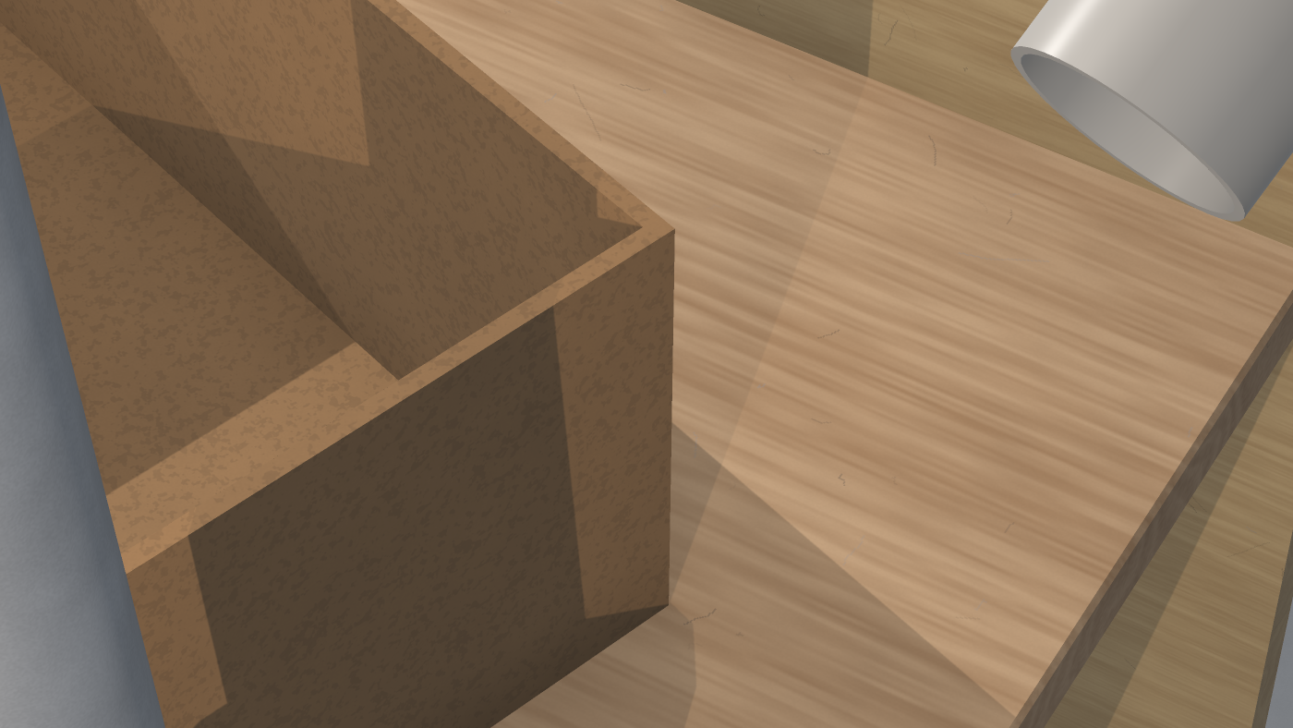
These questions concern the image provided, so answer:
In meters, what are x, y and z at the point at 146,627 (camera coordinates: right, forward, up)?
(-0.132, 1.005, -0.070)

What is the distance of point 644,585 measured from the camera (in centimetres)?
117.7

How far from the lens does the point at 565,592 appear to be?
1.146 metres

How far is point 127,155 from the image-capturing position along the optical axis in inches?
52.09

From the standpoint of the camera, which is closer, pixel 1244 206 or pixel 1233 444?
pixel 1244 206

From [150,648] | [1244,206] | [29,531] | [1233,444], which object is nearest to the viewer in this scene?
[29,531]

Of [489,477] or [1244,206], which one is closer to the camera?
[1244,206]

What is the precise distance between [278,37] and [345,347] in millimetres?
121

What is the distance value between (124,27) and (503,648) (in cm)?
27.9

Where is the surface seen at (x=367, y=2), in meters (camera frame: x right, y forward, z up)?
(-0.083, 1.132, 0.108)

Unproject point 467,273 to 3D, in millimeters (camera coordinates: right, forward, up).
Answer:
(-55, 1172, 28)

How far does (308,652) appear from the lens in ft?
3.500

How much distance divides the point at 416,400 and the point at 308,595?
65mm

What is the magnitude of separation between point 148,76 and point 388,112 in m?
0.159

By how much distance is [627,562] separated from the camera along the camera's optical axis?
1.161 m

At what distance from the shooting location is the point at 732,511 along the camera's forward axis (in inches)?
48.06

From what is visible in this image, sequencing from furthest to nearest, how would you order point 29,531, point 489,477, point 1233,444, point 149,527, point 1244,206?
1. point 1233,444
2. point 149,527
3. point 489,477
4. point 1244,206
5. point 29,531

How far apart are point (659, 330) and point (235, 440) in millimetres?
200

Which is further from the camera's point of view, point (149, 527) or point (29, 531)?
point (149, 527)

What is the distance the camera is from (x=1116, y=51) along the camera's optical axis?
87.3 centimetres

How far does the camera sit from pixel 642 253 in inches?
41.91

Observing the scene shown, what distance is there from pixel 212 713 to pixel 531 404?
0.124 metres

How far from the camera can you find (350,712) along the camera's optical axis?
1101 millimetres
